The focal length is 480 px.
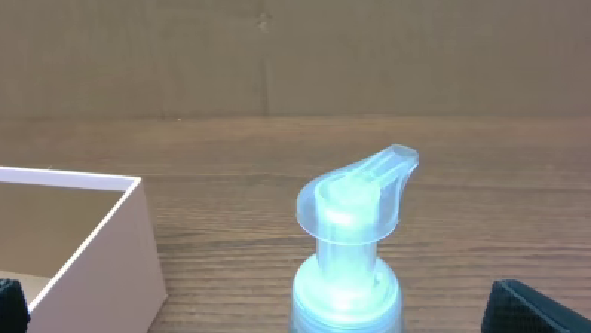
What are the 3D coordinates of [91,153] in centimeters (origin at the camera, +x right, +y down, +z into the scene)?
(-25.0, -1.5, 56.8)

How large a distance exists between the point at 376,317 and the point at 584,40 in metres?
0.493

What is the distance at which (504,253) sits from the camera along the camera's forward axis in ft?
1.287

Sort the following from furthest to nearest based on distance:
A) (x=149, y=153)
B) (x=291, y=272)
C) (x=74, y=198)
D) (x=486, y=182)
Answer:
1. (x=149, y=153)
2. (x=486, y=182)
3. (x=291, y=272)
4. (x=74, y=198)

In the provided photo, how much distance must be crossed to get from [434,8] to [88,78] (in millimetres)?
452

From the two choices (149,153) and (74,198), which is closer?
(74,198)

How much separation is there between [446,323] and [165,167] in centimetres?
32.9

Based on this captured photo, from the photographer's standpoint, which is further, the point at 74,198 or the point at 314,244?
the point at 314,244

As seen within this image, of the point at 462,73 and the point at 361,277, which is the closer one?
the point at 361,277

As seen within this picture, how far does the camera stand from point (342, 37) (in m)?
0.577

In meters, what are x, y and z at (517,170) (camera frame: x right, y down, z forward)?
(0.216, 0.003, 0.496)

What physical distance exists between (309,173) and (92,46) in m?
0.341

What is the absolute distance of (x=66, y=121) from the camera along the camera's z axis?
0.660 m

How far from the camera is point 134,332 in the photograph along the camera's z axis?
309 millimetres

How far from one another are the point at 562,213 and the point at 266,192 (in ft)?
0.846

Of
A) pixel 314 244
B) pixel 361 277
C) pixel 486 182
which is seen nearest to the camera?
pixel 361 277

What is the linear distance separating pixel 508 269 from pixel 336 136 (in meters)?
0.256

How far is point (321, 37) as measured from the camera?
1.898ft

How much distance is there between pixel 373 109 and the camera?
62.0cm

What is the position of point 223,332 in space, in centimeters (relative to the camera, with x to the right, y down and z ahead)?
(-4.9, 11.1, 33.0)

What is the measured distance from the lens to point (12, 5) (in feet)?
1.918

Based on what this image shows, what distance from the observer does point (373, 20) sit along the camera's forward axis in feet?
1.849

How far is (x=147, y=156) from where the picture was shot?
554mm
